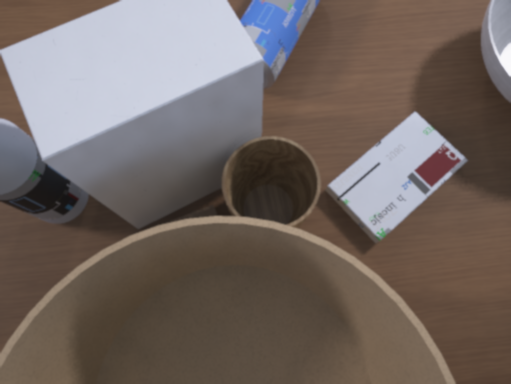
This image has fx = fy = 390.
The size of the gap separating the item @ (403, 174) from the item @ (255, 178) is 2.5 cm.
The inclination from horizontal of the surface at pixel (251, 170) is 80 degrees.
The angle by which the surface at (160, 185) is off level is 90 degrees.
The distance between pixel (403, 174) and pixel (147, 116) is 22.7 cm.
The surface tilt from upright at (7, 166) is 21 degrees.
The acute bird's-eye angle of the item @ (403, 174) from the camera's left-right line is 40 degrees.
